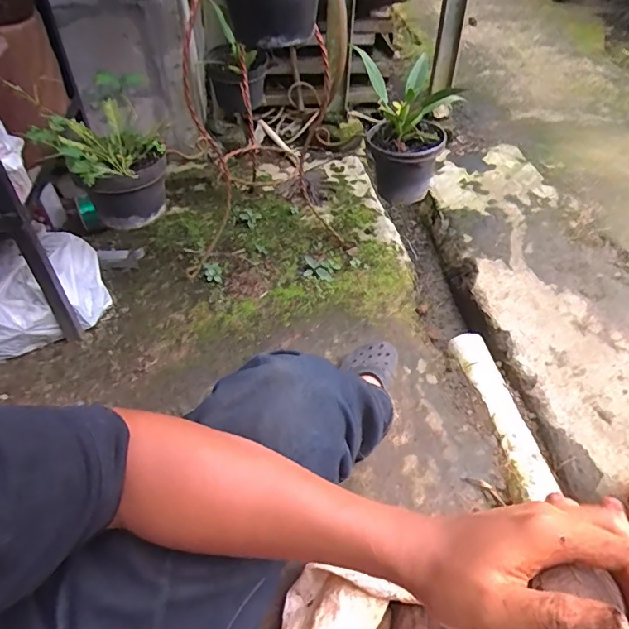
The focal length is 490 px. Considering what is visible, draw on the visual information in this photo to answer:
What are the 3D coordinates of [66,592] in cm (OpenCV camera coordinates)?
(-18.6, 20.8, 36.5)

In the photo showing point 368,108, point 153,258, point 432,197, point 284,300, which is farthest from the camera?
point 368,108

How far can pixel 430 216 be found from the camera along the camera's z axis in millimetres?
1494

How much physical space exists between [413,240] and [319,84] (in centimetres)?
70.2

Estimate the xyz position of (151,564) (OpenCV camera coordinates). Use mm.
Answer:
(-126, 193, 374)

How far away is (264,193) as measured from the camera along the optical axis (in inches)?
59.91

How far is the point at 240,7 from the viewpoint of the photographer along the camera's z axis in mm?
805

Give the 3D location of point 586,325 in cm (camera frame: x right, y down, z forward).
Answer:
(61.7, 2.5, 110.4)

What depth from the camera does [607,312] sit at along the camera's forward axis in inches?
44.48

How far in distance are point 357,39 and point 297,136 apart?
0.374 metres

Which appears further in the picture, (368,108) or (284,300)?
(368,108)

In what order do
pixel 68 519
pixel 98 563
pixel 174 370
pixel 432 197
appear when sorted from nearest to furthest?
1. pixel 68 519
2. pixel 98 563
3. pixel 174 370
4. pixel 432 197

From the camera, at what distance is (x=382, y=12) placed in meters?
1.856

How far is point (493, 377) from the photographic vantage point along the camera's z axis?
1.038m

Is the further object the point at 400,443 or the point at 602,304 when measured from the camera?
the point at 602,304

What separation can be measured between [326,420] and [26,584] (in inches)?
9.36

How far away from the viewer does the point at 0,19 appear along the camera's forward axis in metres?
0.997

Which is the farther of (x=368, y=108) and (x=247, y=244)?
(x=368, y=108)

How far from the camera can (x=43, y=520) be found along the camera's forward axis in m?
0.270

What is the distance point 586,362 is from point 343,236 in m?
0.674

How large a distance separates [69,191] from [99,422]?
1.414 metres

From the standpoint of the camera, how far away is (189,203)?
1.532 m

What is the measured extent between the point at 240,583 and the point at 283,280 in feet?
2.926
